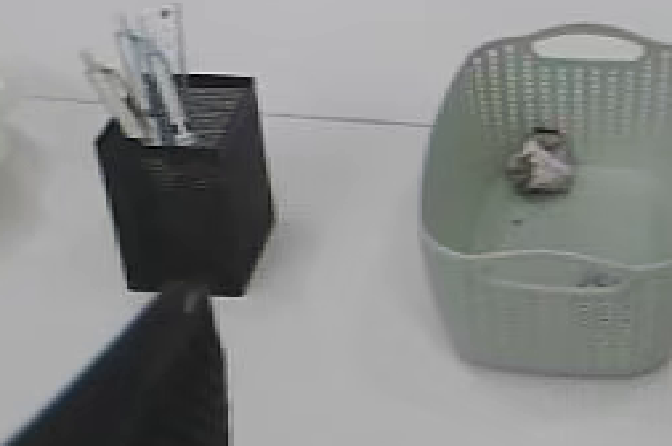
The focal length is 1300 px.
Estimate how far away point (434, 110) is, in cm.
91.1
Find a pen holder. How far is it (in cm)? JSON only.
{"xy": [189, 205], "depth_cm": 73.1}
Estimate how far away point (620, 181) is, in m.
0.823
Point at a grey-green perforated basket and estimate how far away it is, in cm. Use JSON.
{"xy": [569, 285], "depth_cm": 66.3}
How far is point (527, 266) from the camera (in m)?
0.750
